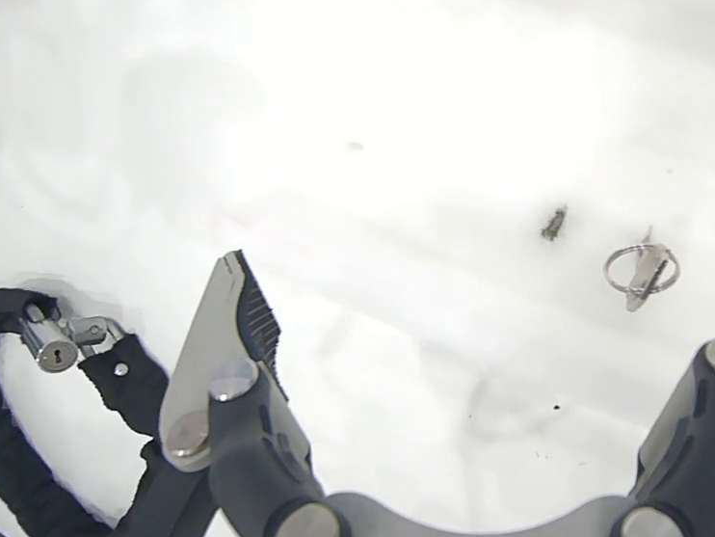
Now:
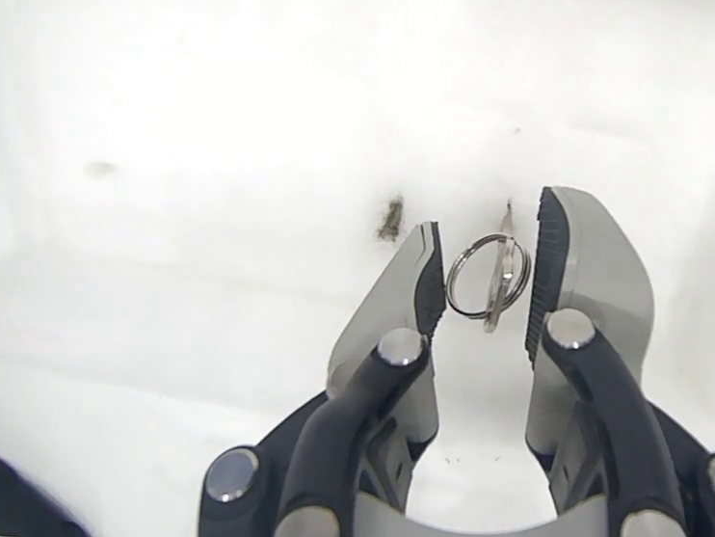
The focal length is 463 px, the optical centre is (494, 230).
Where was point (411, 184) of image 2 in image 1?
[576, 199]
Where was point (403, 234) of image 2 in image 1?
[561, 237]
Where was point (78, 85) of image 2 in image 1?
[357, 85]
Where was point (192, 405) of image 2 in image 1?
[342, 352]
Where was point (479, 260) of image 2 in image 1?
[616, 269]
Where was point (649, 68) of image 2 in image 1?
out of view
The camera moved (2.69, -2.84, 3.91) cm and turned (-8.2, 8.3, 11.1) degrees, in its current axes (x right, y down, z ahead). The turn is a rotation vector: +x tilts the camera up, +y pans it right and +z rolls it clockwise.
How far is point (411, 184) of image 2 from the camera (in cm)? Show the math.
Same point in image 1: (576, 199)
Lens distortion: small
With the camera's turn undone = (576, 199) rotated by (8.2, -8.3, -11.1) degrees = (495, 124)
Parallax in x = 495 - 411 = 84 px
Pixels from centre = 495 - 494 = 1 px
Depth = (focal length × move right - pixels from centre × move ahead) / parallax = (463 × 2.69 - 1 × 3.91) / 84 = (1245.47 - 3.91) / 84 = 1241.56 / 84 = 14.8 cm
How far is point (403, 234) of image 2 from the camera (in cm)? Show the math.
Same point in image 1: (561, 237)
Lens distortion: small
With the camera's turn undone = (561, 237) rotated by (8.2, -8.3, -11.1) degrees = (488, 164)
Parallax in x = 488 - 403 = 85 px
Pixels from centre = 488 - 494 = -6 px
Depth = (focal length × move right - pixels from centre × move ahead) / parallax = (463 × 2.69 - (-6) × 3.91) / 85 = (1245.47 - (-23.46)) / 85 = 1268.93 / 85 = 14.9 cm
